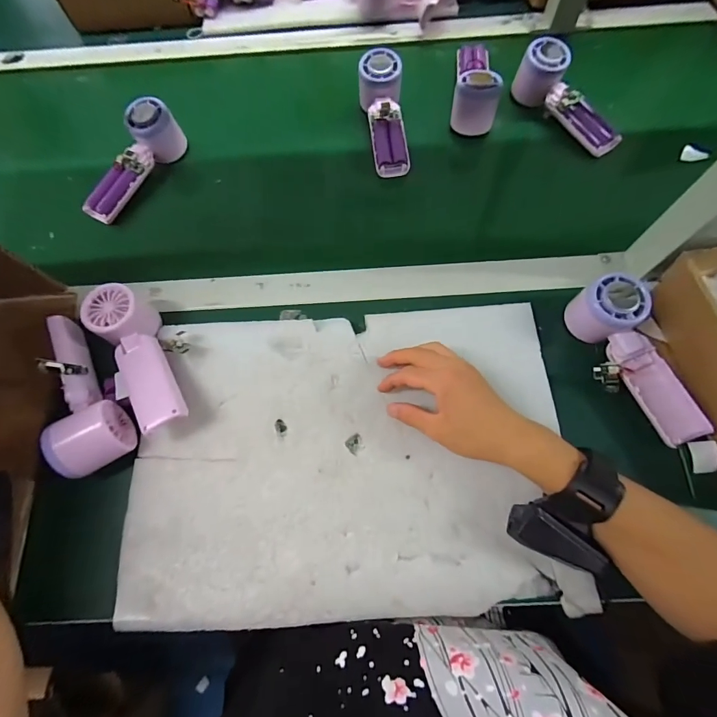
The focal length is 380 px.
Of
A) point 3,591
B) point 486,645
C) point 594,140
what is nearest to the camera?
point 486,645

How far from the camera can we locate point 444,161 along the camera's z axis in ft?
1.814

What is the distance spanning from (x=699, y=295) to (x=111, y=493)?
593 millimetres

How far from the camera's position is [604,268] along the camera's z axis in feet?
1.379

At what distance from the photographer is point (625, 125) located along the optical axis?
0.754m

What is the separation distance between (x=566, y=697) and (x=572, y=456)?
0.153 metres

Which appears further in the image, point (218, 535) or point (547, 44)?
point (547, 44)

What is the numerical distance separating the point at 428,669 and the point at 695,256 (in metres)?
0.405

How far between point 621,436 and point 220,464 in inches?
14.88

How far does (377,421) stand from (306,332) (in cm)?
12.2

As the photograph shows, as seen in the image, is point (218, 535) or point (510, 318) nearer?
point (218, 535)

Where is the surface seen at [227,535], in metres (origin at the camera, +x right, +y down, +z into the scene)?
(-0.117, 0.158, 0.337)

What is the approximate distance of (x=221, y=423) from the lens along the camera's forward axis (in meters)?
0.376

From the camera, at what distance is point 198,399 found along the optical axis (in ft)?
1.252

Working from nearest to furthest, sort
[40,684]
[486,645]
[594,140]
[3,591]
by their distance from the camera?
1. [486,645]
2. [3,591]
3. [594,140]
4. [40,684]

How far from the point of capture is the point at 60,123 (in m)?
0.923

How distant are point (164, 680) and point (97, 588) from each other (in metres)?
0.566

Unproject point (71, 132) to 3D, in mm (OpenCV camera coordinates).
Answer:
(-721, -566, 947)

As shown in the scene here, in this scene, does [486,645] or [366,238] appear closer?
[486,645]

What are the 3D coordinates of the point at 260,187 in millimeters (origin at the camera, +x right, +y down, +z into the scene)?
(-151, -264, 581)

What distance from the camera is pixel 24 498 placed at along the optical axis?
1.155 feet

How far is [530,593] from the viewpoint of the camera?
0.313m

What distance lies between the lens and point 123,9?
1.997 ft
